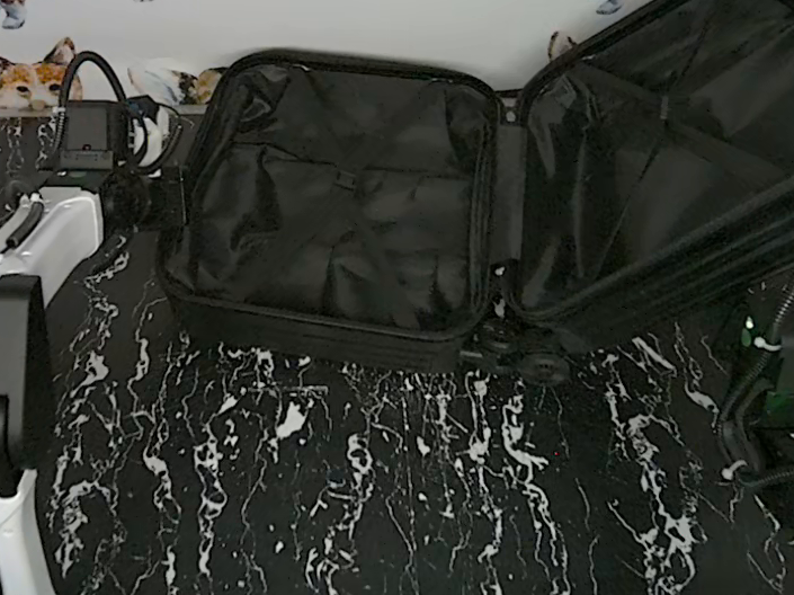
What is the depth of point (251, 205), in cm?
108.6
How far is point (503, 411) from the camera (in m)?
0.937
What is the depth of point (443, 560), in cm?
83.8
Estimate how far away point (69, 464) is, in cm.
90.3
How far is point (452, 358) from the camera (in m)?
0.917
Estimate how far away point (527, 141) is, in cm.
105.0
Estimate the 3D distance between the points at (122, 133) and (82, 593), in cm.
45.1
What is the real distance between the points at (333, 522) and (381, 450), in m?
0.092
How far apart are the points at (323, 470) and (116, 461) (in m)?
0.223
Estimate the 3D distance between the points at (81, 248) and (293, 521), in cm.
37.8
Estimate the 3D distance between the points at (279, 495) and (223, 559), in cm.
8.3
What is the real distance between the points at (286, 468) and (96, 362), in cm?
25.8
